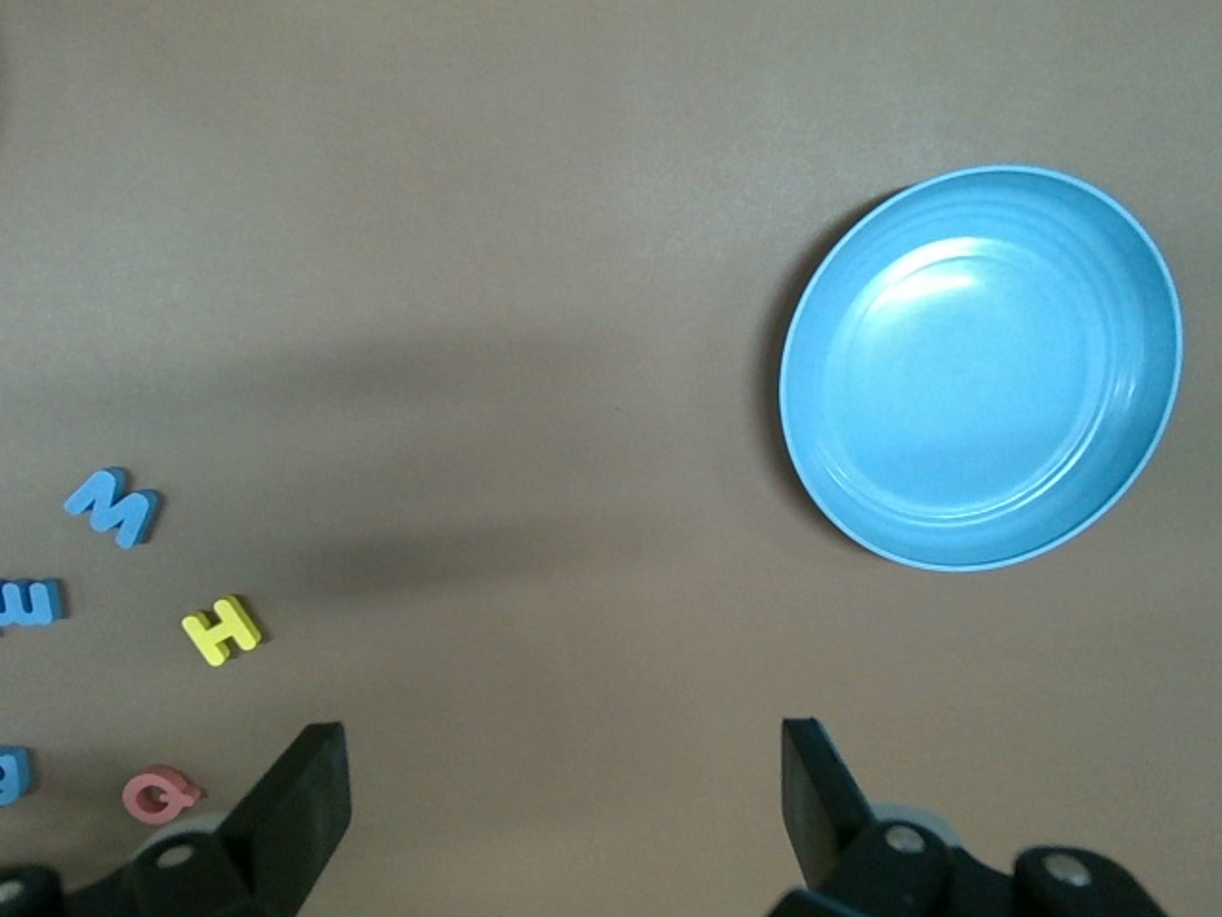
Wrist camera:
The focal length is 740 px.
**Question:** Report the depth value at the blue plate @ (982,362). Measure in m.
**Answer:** 0.377 m

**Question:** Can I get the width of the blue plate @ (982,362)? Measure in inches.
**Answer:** 7.7 in

